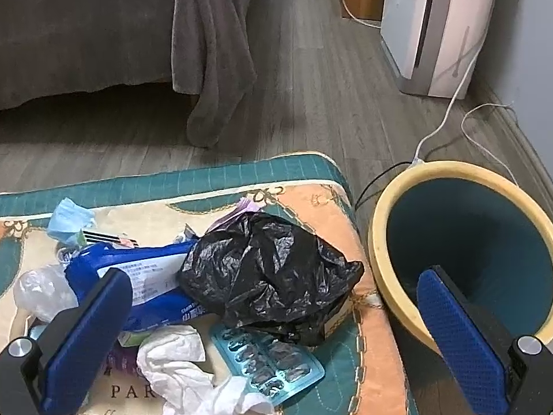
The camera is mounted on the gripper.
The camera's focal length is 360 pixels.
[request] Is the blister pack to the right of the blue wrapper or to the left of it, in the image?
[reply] right
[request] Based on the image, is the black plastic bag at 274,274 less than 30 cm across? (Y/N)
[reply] Y.
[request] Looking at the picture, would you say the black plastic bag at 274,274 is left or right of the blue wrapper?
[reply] right
